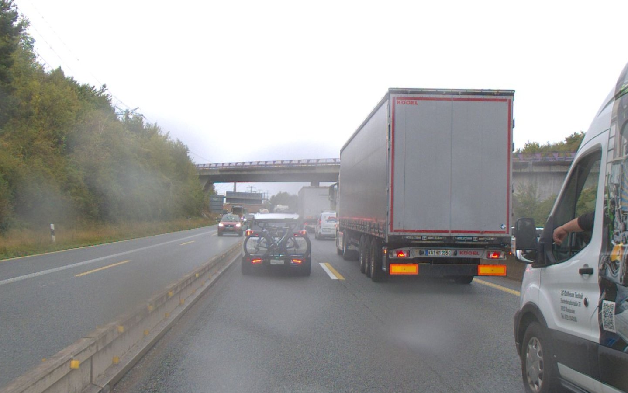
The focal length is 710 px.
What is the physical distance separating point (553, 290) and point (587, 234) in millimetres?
696

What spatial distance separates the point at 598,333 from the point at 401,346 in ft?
12.2

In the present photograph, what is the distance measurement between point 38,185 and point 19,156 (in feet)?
20.9

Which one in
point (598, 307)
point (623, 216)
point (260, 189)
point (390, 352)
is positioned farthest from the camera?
point (260, 189)

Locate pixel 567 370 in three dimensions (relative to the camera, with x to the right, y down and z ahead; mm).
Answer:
(1961, 1282, 5464)

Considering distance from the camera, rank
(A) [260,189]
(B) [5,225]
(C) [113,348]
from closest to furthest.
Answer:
1. (C) [113,348]
2. (A) [260,189]
3. (B) [5,225]

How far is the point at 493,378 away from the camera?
6.71m

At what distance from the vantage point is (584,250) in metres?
5.44

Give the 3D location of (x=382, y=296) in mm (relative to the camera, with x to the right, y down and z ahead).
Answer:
(1360, 1879, 13945)

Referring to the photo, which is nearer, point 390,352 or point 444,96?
point 390,352

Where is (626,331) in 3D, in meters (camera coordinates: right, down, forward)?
(1.94, 0.80, 4.40)

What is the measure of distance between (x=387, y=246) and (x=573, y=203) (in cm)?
869

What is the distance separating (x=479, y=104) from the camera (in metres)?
14.2

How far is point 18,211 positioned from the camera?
3625 cm

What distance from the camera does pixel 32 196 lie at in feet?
111

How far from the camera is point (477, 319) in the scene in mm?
10771

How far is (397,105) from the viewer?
1409 cm

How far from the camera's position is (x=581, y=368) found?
5124 millimetres

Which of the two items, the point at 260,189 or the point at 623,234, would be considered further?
the point at 260,189

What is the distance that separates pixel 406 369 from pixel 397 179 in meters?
7.20

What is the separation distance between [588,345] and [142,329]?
15.3ft

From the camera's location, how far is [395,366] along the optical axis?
731cm

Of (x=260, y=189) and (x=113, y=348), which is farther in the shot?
(x=260, y=189)
